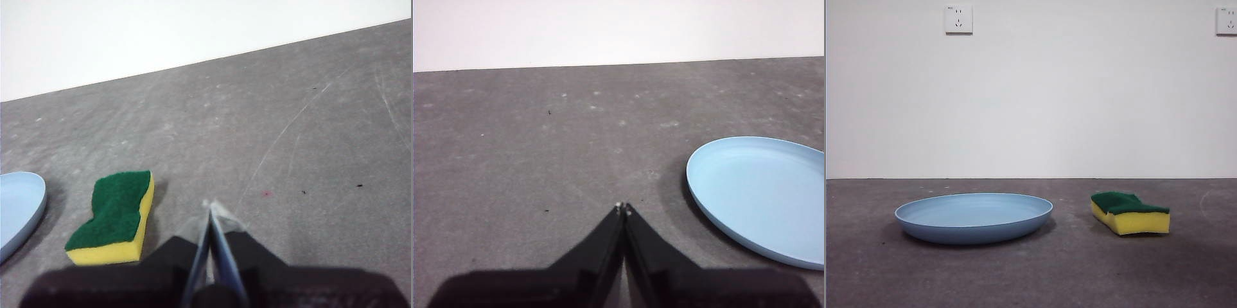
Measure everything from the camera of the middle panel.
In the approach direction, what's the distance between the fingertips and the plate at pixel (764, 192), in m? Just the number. 0.174
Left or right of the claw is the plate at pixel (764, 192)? right
